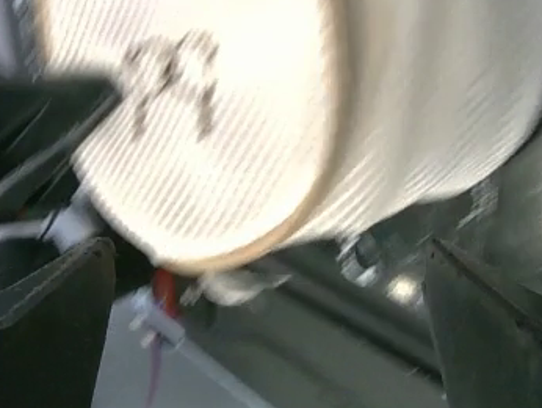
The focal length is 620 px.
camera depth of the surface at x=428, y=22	0.196m
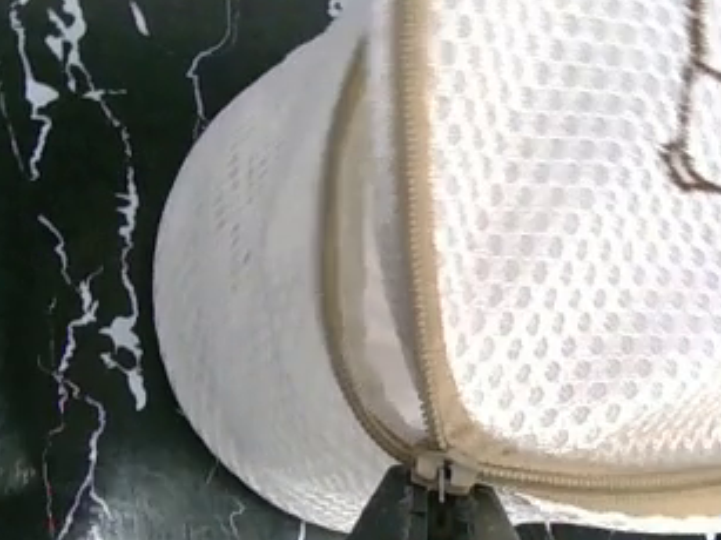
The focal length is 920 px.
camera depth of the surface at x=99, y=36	0.283m
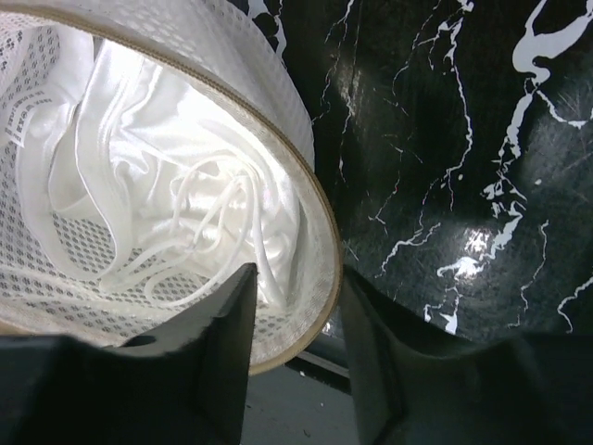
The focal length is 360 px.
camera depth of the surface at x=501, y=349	0.035m
